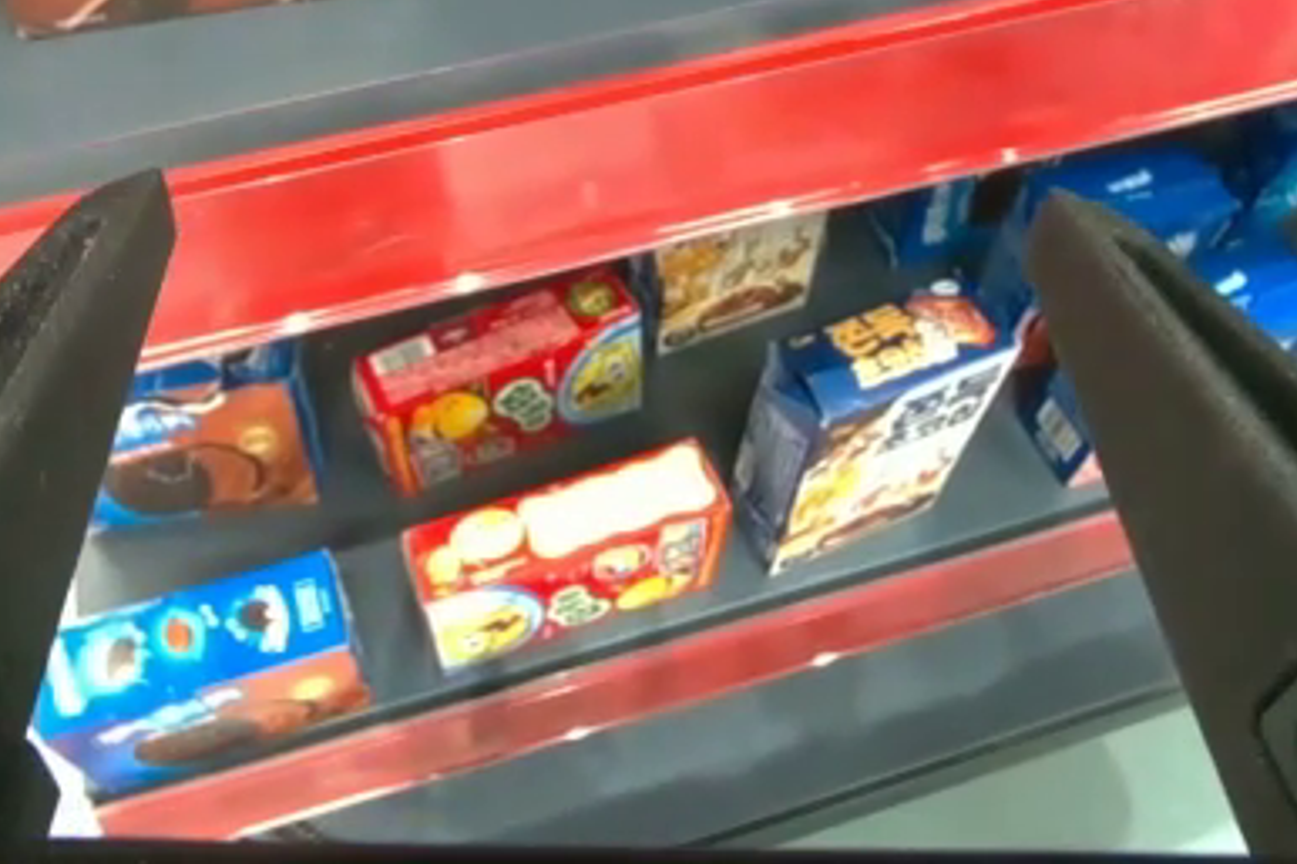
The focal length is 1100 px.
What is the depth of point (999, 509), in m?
0.629
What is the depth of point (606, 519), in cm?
55.3
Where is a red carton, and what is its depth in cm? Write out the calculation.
Location: (522, 371)
Edge pixels: (372, 429), (638, 327)
Apparent size = sqrt((638 - 372)^2 + (429 - 327)^2) = 285 px
True size: about 15.7 cm
Depth = focal length * true size / apparent size = 1100 * 15.7 / 285 = 60.6 cm
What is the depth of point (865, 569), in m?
0.609
